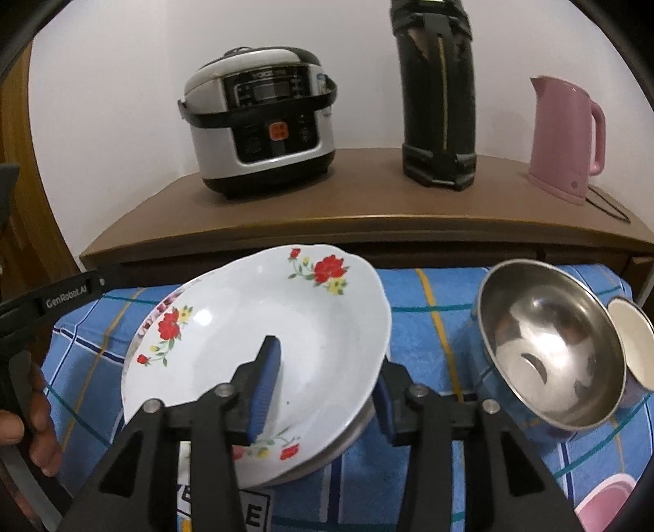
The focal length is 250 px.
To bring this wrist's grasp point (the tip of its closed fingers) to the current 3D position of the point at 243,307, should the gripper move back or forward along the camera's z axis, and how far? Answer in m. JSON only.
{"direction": "forward", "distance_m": 0.054}

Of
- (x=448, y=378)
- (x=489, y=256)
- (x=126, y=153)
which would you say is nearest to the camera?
(x=448, y=378)

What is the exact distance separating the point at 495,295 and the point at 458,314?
0.052 metres

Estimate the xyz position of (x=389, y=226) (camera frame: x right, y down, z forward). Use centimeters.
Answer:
(6.9, -5.2, 23.5)

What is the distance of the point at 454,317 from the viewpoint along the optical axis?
0.587ft

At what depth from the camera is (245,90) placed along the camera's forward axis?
217mm

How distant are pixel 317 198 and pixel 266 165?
0.244 feet

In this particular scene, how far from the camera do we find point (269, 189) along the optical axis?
0.331 m

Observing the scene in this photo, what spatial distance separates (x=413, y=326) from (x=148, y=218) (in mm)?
419

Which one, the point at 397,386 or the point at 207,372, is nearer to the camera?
the point at 397,386

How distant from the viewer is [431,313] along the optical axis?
18.6 centimetres

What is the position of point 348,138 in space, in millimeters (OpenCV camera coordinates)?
(70, -339, 533)

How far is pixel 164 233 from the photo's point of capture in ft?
0.892

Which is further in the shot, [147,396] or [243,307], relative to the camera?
[243,307]

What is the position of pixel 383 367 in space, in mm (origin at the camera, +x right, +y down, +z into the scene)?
(26, 35, 94)

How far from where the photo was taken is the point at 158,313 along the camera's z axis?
0.558 ft

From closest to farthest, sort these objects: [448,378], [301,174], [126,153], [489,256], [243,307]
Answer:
1. [448,378]
2. [243,307]
3. [489,256]
4. [301,174]
5. [126,153]

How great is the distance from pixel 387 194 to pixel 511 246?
16.6cm

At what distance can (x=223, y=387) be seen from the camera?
0.078 meters

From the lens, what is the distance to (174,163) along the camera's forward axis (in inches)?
22.19

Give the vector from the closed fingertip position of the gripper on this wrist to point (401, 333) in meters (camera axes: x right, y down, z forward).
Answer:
(0.060, 0.003, 0.046)

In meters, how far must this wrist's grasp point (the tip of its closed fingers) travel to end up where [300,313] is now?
0.038

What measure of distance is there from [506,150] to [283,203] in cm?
64.3

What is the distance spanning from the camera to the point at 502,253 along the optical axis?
0.237 metres

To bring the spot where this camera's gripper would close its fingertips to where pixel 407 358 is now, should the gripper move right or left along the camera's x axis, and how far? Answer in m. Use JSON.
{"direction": "right", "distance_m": 0.059}

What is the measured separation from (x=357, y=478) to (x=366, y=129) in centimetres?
62.8

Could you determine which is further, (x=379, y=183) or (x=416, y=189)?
(x=379, y=183)
